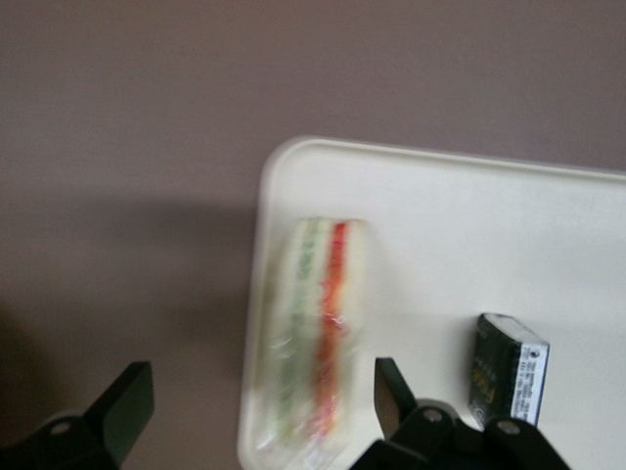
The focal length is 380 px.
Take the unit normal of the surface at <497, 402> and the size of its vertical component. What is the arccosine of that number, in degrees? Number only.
90

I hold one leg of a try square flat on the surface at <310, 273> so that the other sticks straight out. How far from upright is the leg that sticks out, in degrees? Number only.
40

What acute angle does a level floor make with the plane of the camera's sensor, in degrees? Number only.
6

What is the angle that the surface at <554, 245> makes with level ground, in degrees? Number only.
1

